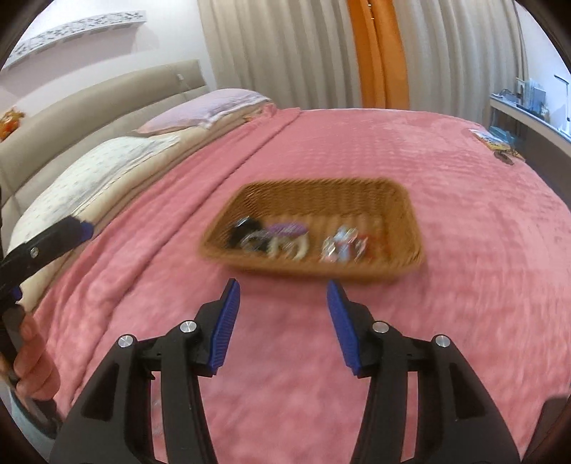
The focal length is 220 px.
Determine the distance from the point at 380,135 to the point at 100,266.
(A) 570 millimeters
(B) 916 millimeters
B
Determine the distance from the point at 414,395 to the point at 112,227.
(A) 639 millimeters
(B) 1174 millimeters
A
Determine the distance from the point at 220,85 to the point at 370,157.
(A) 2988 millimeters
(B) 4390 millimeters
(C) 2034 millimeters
C
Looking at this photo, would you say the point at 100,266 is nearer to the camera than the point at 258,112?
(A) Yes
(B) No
A
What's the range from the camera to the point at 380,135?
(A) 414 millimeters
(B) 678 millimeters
B
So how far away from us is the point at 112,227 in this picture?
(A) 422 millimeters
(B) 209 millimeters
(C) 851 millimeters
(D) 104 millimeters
A
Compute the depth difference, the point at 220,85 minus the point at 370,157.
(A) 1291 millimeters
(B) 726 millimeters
A
